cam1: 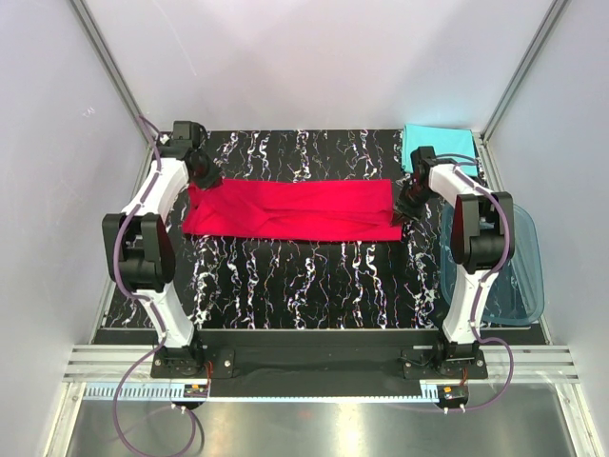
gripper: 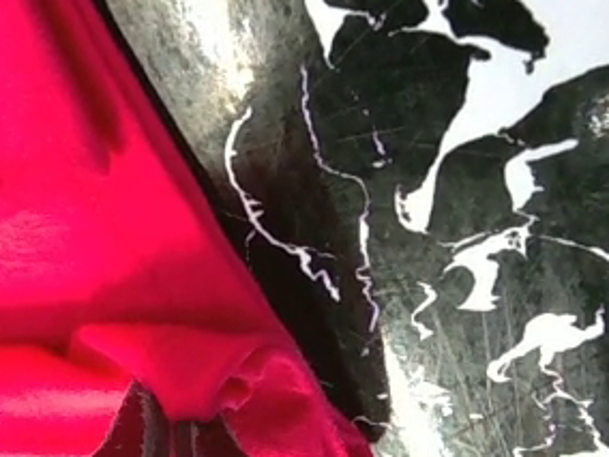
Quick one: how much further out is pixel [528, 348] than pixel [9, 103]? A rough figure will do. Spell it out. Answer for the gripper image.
three centimetres
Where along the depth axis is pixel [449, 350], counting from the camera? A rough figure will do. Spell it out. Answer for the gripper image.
fifteen centimetres
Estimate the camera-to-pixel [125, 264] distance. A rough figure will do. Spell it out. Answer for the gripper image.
fourteen centimetres
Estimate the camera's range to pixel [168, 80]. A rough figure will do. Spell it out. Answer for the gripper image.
thirteen centimetres
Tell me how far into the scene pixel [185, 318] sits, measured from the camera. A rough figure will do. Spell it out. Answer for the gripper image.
fifteen centimetres
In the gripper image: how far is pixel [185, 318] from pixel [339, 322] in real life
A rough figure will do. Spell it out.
three centimetres
